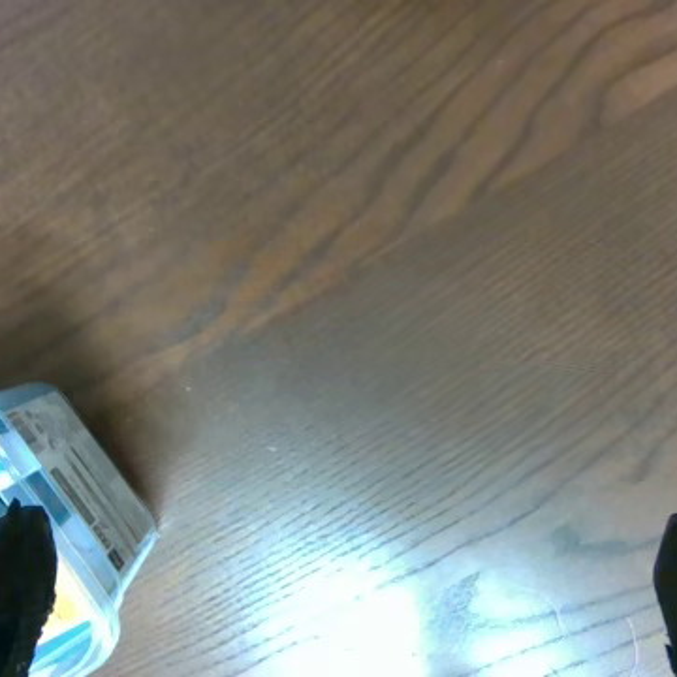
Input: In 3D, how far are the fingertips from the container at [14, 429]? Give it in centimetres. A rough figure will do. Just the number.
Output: 23
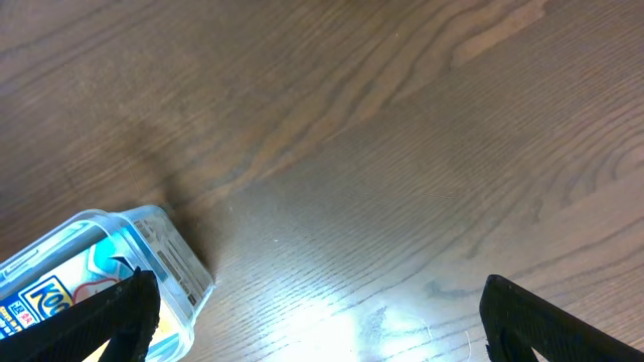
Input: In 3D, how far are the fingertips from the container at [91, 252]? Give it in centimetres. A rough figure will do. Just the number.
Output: 30
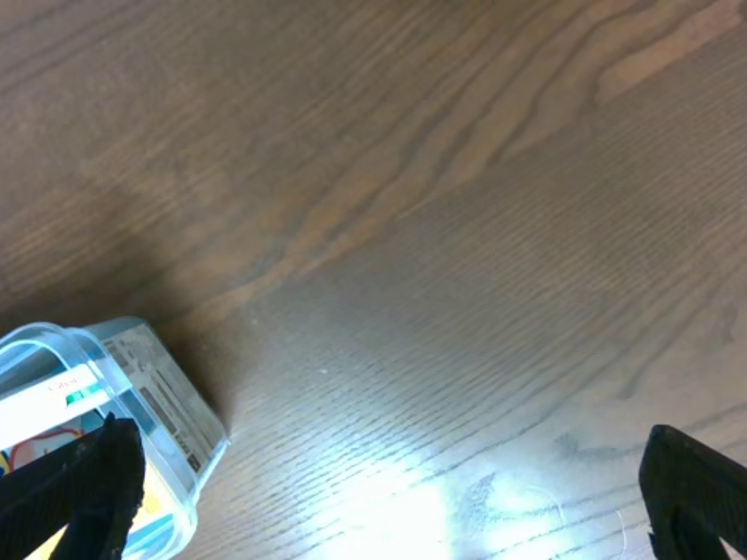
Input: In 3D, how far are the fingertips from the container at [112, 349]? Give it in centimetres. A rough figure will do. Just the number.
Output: 24
